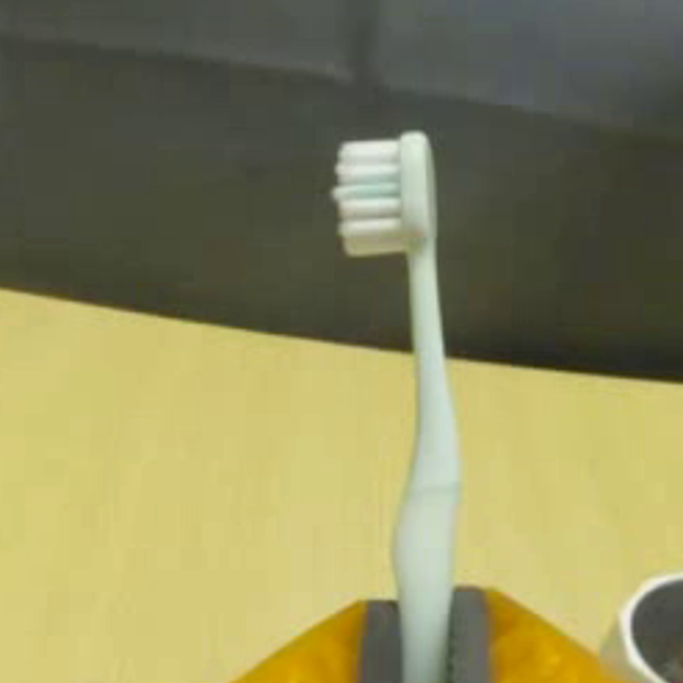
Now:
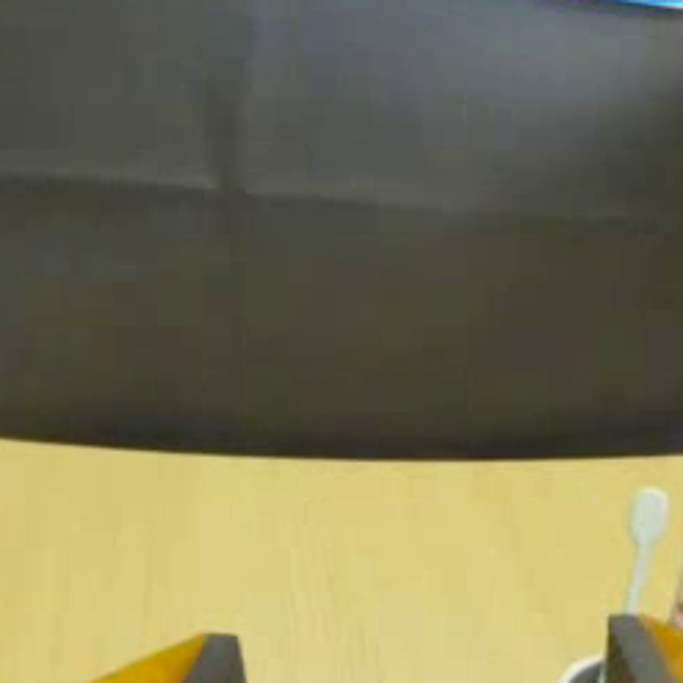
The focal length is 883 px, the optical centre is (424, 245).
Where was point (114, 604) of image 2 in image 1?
[212, 482]
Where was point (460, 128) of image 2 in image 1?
[597, 45]
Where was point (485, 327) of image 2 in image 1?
[599, 243]
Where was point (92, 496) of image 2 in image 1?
[198, 372]
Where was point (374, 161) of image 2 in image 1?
[510, 70]
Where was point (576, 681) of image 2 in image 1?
[652, 585]
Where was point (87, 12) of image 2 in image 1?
out of view
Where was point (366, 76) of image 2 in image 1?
out of view
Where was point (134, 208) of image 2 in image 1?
[268, 97]
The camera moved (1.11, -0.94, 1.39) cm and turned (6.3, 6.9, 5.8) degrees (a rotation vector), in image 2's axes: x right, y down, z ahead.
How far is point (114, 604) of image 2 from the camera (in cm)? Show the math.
Match in image 1: (212, 482)
Lens distortion: too large to triangulate
Estimated depth ≈ 46.0 cm
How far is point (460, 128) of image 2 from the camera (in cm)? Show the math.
Match in image 1: (597, 45)
Lens distortion: too large to triangulate
Estimated depth ≈ 72.7 cm
